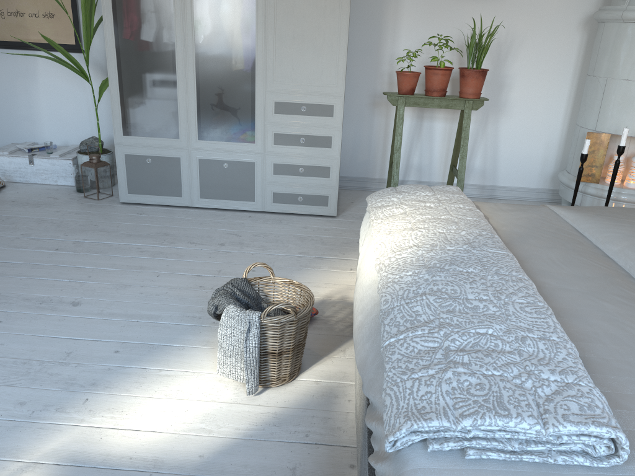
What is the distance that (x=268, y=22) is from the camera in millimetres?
3158

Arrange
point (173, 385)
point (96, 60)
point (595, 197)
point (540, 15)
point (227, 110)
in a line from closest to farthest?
point (173, 385) → point (595, 197) → point (540, 15) → point (96, 60) → point (227, 110)

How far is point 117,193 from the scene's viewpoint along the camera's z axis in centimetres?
385

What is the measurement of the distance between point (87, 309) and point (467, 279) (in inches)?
66.1

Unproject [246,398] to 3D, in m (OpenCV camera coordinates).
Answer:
(-0.24, 0.50, 1.84)

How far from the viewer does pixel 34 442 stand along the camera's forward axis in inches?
63.1

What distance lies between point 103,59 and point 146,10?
76.4 inches

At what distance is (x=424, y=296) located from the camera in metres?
1.28

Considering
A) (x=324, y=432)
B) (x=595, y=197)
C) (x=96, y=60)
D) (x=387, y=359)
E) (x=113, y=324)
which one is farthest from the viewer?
(x=96, y=60)

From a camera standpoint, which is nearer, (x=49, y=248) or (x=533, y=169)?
(x=49, y=248)

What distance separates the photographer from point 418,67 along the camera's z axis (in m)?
3.90

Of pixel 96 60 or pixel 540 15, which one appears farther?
pixel 96 60

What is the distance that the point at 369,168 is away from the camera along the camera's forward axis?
4.20 m

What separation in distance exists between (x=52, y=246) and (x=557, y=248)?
2472mm

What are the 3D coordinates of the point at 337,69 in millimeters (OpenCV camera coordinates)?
(115, -1054, 3235)

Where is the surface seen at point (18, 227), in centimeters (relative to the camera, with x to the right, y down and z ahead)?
(-172, -12, 316)

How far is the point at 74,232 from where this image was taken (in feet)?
10.2

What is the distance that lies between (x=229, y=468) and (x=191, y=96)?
95.4 inches

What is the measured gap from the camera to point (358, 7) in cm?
378

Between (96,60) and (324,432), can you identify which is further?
(96,60)

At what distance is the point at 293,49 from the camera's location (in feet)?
10.5

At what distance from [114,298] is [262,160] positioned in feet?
4.60

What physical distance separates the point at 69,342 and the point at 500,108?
3250 mm
